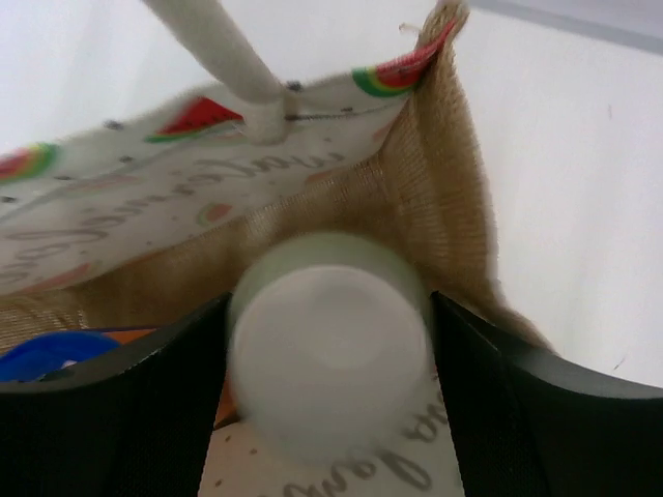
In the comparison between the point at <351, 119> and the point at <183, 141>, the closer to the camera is the point at <183, 141>.
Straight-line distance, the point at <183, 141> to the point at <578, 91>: 274 millimeters.
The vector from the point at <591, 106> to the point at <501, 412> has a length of 271 millimeters.
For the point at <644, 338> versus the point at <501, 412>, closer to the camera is the point at <501, 412>.
